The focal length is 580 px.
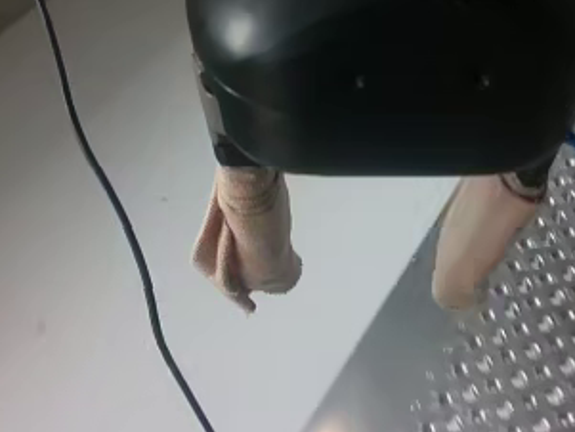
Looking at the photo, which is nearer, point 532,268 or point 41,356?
point 532,268

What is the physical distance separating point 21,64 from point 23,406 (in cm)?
125.8

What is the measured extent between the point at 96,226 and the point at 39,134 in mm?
478

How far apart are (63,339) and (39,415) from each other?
0.516 ft

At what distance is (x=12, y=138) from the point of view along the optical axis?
1741mm

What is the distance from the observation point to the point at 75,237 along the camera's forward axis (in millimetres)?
1403

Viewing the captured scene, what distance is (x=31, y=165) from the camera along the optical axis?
5.388 feet

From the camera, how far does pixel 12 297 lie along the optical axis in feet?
4.420

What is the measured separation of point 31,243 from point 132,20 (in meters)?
0.635

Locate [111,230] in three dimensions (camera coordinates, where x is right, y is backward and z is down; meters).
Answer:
(-0.403, -1.377, 0.034)

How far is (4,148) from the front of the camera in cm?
171.8

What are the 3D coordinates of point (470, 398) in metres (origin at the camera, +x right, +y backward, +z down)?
(0.101, -0.313, 0.101)

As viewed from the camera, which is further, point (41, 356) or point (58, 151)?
point (58, 151)

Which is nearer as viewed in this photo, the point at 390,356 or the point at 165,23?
the point at 390,356

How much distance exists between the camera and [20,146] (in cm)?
171.0

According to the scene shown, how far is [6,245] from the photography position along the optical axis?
1.463 metres

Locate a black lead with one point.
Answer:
[123, 218]

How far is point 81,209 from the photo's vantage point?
4.808 feet
